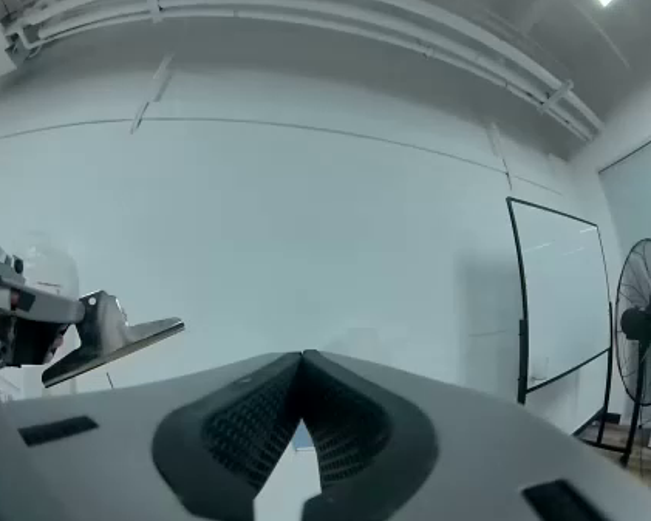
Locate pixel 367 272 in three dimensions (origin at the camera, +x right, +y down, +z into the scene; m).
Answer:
(0.194, 0.059, 1.084)

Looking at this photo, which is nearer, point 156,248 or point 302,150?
point 156,248

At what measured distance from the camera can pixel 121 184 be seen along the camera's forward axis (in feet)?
2.986

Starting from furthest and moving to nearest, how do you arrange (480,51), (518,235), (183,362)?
(480,51), (518,235), (183,362)

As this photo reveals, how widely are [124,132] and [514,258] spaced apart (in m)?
2.532

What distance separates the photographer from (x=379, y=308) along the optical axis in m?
1.062

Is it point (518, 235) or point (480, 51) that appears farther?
point (480, 51)

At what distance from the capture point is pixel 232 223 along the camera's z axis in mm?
1001

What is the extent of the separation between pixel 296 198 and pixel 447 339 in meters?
1.030

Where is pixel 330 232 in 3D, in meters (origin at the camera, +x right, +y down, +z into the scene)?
(0.022, -0.130, 1.088)

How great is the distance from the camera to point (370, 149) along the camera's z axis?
4.088 ft

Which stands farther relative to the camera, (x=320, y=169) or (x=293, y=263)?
(x=320, y=169)

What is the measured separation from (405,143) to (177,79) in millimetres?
1595

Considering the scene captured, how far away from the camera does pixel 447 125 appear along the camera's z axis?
1466mm

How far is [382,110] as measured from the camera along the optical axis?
53.57 inches

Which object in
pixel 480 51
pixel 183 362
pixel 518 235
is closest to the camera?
pixel 183 362

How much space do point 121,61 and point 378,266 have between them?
2407 mm

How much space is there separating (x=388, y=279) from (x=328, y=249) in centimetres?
32.0

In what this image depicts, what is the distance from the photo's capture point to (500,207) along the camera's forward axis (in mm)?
1377

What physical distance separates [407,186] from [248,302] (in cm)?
102.8

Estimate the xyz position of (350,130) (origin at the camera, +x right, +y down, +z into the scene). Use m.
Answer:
(0.155, -0.760, 1.246)

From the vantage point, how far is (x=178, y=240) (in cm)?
93.3

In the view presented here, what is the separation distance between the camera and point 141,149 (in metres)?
0.965
